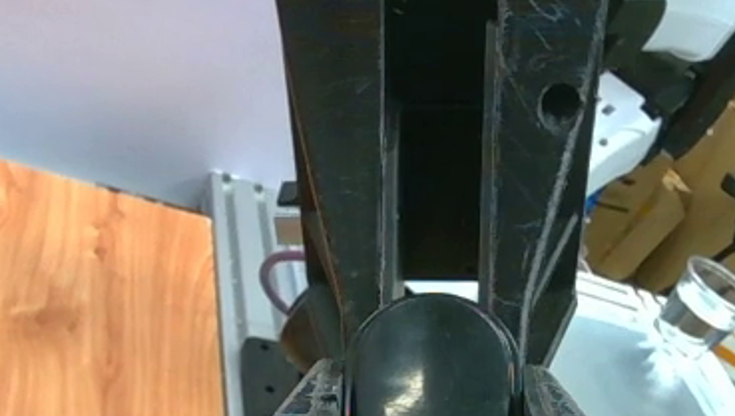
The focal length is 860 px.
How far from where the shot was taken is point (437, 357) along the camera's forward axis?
0.394ft

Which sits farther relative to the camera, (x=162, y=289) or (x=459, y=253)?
(x=162, y=289)

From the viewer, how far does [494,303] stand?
0.159 metres

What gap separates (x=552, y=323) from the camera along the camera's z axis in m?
0.191

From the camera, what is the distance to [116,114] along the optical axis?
0.728 metres

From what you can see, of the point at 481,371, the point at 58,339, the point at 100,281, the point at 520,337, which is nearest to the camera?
the point at 481,371

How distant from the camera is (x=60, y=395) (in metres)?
0.505

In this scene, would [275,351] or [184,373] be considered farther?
[275,351]

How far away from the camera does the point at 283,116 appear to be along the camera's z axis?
2.506 feet

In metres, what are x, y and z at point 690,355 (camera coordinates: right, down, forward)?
(0.348, 0.158, 0.891)

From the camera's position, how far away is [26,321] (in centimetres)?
54.0

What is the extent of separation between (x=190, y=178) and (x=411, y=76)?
0.614 meters

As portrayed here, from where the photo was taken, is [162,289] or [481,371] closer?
[481,371]

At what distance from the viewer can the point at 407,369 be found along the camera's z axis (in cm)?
12.0

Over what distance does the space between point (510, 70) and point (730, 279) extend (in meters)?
0.812

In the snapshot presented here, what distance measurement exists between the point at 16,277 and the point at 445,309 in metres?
0.502

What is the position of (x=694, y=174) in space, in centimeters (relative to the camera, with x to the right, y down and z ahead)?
(109.2, -11.3, 280.6)

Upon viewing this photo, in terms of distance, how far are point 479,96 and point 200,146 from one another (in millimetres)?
599

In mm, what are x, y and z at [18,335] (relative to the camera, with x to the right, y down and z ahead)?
(-207, 77, 527)

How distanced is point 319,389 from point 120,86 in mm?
631

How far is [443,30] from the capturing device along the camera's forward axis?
183 millimetres

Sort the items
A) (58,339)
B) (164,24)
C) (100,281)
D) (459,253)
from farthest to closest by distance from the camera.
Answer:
1. (164,24)
2. (100,281)
3. (58,339)
4. (459,253)

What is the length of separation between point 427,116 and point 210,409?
39.7 cm
